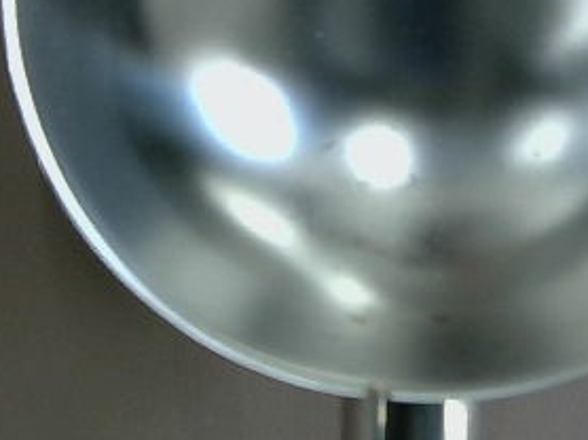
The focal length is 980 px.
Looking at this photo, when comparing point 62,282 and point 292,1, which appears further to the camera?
point 62,282

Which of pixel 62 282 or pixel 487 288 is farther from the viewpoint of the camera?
pixel 62 282

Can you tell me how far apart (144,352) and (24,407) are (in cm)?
2.4

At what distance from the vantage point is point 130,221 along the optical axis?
13.9 centimetres

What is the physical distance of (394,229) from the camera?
144mm

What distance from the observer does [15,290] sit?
169 mm

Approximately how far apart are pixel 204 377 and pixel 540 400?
0.06 meters

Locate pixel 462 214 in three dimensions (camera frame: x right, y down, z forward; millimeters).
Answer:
(25, -1, 144)

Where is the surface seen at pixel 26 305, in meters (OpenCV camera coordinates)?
(-0.046, 0.015, 0.170)

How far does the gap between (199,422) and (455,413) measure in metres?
0.04

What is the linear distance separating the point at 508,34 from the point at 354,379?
55 millimetres

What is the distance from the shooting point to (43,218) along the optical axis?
16.5 centimetres

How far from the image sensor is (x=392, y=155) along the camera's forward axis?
143 millimetres

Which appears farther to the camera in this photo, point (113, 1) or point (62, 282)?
point (62, 282)

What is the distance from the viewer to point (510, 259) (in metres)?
0.14

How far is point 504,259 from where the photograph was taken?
0.473 feet

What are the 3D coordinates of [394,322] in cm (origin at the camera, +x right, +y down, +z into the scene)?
(1.5, 1.5, 14.4)

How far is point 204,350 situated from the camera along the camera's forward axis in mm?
171

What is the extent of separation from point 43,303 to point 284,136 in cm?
5.6

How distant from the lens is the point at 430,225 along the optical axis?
14.4 centimetres
